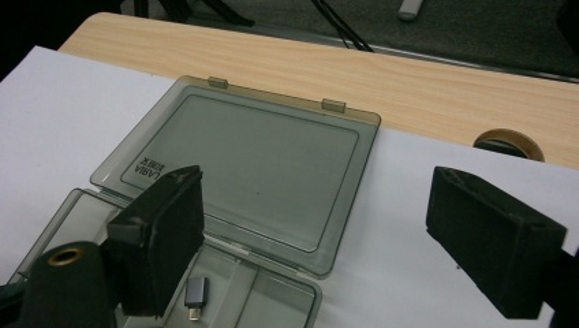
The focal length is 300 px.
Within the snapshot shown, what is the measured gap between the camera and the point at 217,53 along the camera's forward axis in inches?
13.72

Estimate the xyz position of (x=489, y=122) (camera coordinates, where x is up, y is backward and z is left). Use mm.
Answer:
(35, -250, -170)

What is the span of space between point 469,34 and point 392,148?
1111mm

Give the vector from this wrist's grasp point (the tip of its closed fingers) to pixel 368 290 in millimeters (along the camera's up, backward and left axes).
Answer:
(-76, -81, -43)

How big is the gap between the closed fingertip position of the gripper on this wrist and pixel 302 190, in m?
0.120

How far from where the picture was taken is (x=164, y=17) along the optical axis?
1434 millimetres

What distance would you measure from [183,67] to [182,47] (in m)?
0.036

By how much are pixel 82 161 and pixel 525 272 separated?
336 mm

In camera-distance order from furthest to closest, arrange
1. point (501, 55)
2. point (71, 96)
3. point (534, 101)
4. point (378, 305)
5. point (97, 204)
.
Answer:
point (501, 55)
point (71, 96)
point (534, 101)
point (97, 204)
point (378, 305)

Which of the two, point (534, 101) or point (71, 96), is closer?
point (534, 101)

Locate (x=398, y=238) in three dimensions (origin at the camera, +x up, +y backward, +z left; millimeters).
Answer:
(-51, -203, -75)

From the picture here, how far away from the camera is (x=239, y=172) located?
0.816 feet

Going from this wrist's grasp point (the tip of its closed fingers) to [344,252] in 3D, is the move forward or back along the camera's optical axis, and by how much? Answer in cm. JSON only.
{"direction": "forward", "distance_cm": 9.4}

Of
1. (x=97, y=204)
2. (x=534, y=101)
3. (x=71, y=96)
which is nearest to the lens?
(x=97, y=204)

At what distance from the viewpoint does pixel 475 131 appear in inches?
9.81

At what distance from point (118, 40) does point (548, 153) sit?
0.488 meters

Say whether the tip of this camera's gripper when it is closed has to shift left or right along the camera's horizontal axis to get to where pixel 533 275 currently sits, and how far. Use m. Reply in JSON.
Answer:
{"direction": "right", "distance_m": 0.044}

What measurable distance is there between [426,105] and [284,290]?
200 mm

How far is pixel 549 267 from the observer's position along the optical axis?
0.206ft

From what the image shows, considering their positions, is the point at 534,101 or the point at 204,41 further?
the point at 204,41

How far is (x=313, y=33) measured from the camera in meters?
1.200

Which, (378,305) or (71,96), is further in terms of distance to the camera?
(71,96)

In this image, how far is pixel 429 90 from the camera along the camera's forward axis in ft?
0.902

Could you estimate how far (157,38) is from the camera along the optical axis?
38.1 cm

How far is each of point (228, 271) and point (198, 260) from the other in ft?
0.084

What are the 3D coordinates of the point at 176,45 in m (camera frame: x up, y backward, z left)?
(0.147, -0.368, 0.140)

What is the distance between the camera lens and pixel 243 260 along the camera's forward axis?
17.6 centimetres
